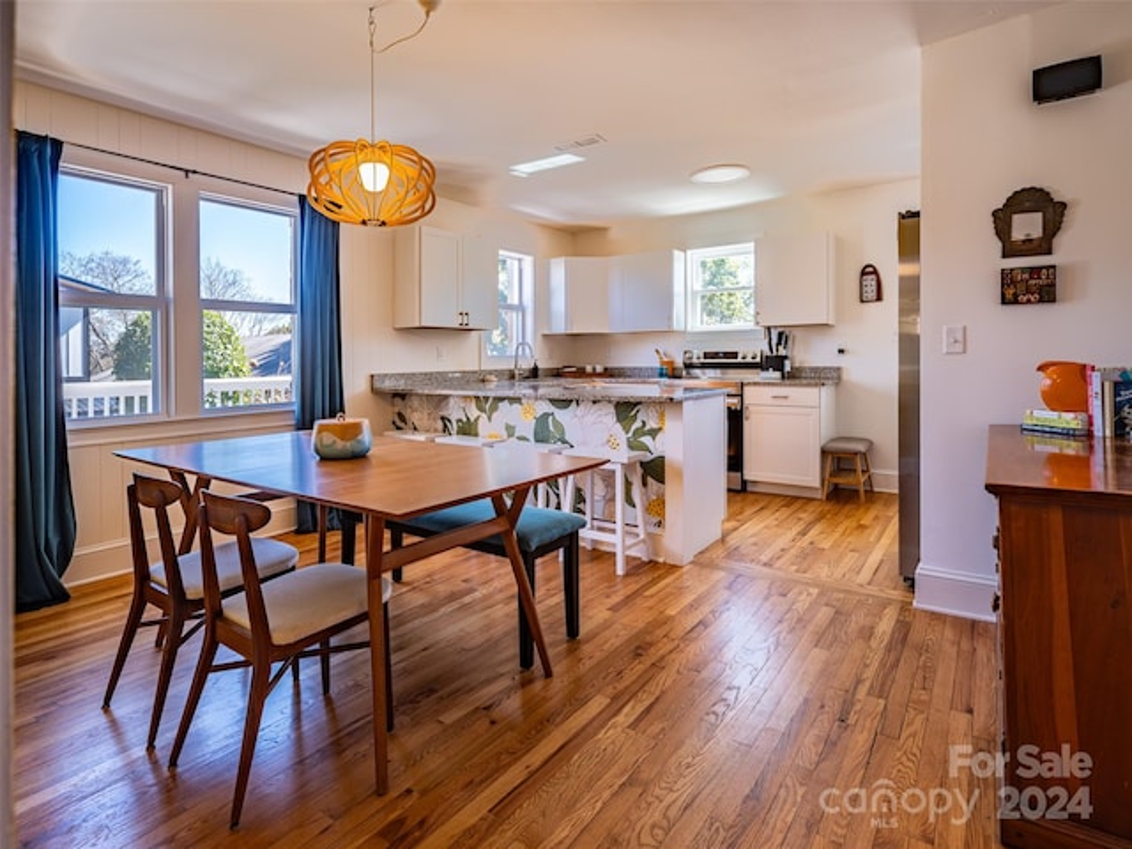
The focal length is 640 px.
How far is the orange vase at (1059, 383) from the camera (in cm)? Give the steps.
Opposite edges: (1039, 387), (1088, 387)
Real size ≈ 16.7 cm
Apparent size = 1088 − 1039 = 49 px
Depth = focal length × real size / apparent size = 640 × 16.7 / 49 = 218.1 cm
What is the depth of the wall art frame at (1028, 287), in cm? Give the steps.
Opposite edges: (1000, 284), (1057, 284)
Real size ≈ 22.5 cm
Apparent size = 1057 − 1000 = 57 px
Depth = focal length × real size / apparent size = 640 × 22.5 / 57 = 252.6 cm
